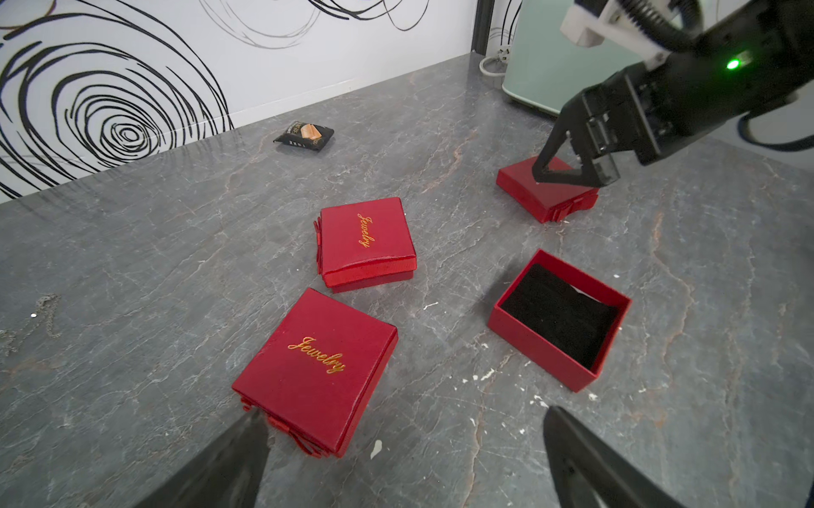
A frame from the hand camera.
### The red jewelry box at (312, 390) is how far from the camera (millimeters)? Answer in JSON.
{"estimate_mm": 189}

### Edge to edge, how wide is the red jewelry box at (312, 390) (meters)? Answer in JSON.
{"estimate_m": 0.085}

